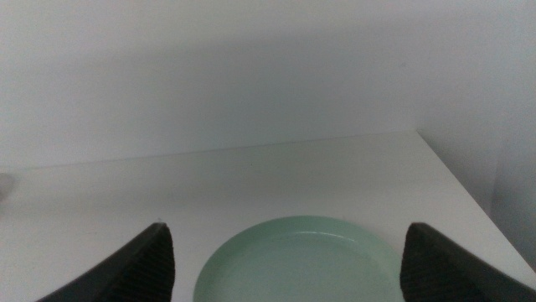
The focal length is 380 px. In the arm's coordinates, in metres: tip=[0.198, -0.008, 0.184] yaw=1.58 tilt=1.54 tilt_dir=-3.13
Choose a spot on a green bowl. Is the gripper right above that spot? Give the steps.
Green bowl: at (300, 258)
Going straight down, the gripper lands: below the image
Gap right in the image ≈ 0.006 m
Gap up in the image ≈ 0.216 m
Image right, in the arm's axes = (cos(yaw), sin(yaw)) = (cos(1.58), sin(1.58)) = (-0.009, 1.000)
Image up, in the arm's axes = (-sin(yaw), cos(yaw)) = (-1.000, -0.009)
Move = gap right × image right + gap up × image up = 0.006 × (-0.009, 1.000) + 0.216 × (-1.000, -0.009) = (-0.216, 0.004) m
Target = tip + move = (0.198, -0.008) + (-0.216, 0.004) = (-0.018, -0.004) m
Distance to move = √((-0.216)² + 0.004²) = 0.216 m
Lined up (within 0.02 m)? 0.216 ≥ 0.02, so no
